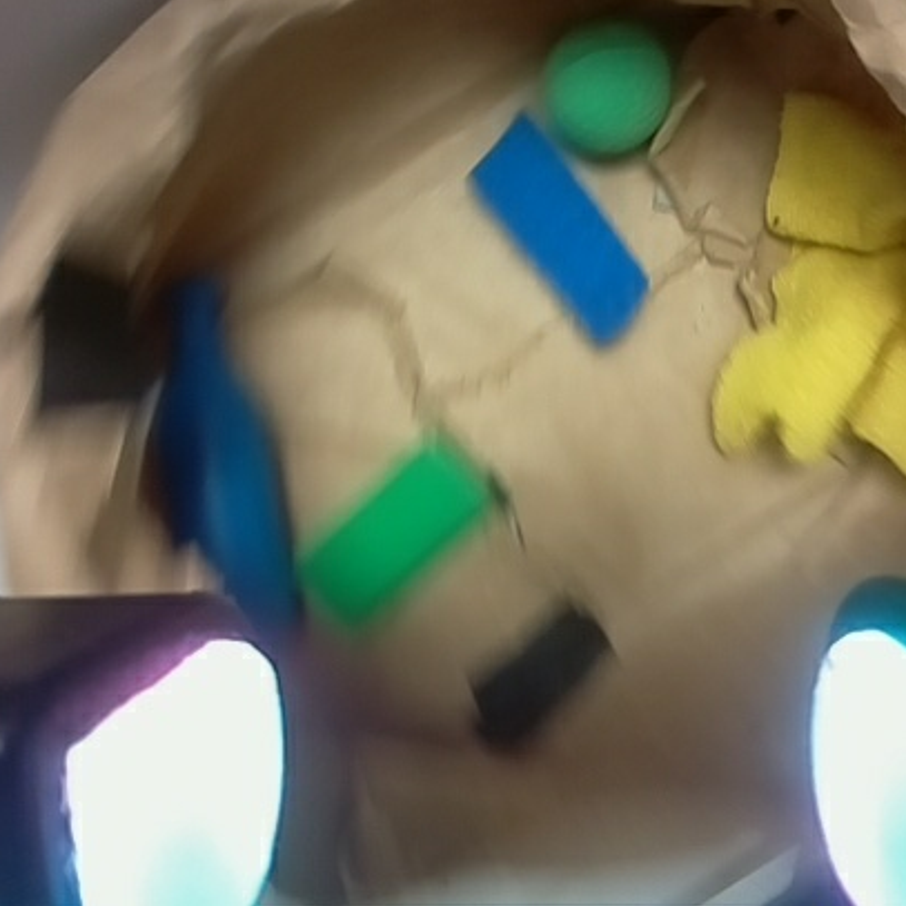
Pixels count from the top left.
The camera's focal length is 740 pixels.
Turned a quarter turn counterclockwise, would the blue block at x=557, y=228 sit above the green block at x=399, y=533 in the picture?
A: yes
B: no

A

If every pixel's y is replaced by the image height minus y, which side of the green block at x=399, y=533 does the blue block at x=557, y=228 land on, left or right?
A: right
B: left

A

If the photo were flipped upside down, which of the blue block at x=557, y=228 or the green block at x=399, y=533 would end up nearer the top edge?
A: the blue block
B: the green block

B

